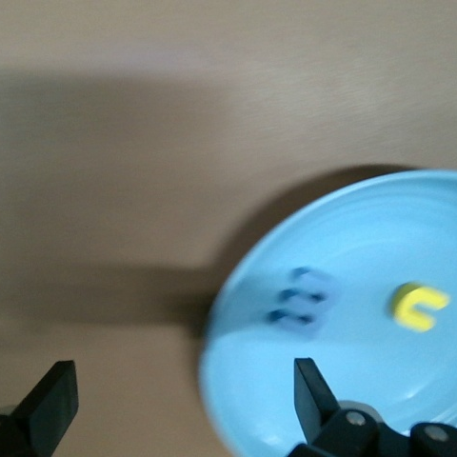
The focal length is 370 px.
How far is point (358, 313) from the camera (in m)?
0.203
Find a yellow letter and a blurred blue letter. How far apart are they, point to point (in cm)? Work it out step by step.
Yellow letter: at (405, 309), depth ≈ 19.5 cm
Blurred blue letter: at (299, 300), depth ≈ 19.2 cm
Offset in the image plane ≈ 5.8 cm
Depth offset = 19.5 - 19.2 = 0.3 cm
Total distance = √(offset in the image plane² + depth offset²) = √(5.8² + 0.3²) = 5.8 cm
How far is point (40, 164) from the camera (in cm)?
17.4
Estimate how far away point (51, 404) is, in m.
0.125
